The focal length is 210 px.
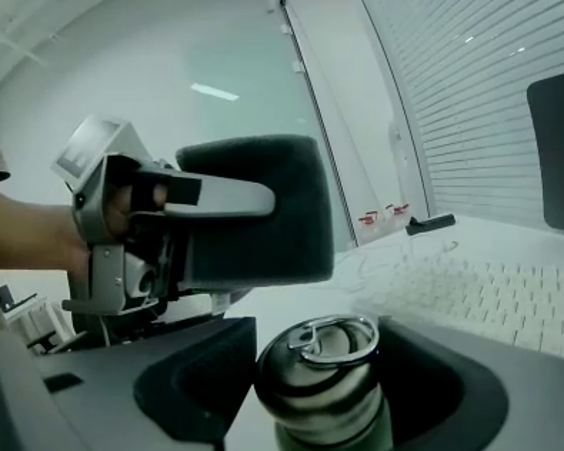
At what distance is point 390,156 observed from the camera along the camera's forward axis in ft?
5.94

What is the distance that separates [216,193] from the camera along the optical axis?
145 mm

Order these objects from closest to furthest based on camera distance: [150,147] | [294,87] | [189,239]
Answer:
[189,239] → [294,87] → [150,147]

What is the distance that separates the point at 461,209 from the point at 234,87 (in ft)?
5.39

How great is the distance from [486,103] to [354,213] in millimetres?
1454

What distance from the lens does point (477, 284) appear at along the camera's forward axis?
186 millimetres

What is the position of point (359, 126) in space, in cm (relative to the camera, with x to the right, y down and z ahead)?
(68.3, -90.3, 175.3)

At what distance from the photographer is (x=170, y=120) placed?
1540 mm

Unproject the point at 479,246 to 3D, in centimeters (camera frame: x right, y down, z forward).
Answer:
(34.9, 4.2, 29.3)

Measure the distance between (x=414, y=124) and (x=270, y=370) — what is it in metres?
0.69

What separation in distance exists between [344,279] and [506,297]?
27.0cm

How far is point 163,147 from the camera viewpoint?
1.59 meters

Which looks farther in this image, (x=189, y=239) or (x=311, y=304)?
(x=311, y=304)

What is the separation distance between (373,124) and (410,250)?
1.77 m

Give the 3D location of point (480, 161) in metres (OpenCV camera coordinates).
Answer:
(0.442, -0.141, 0.353)

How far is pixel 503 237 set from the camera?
0.28 m

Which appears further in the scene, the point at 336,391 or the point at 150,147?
the point at 150,147

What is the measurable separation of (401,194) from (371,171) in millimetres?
386

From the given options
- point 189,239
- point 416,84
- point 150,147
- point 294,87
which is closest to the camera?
point 189,239

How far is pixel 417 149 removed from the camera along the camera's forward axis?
54.8cm

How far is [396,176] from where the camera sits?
1843 millimetres

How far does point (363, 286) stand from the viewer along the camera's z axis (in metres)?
0.34
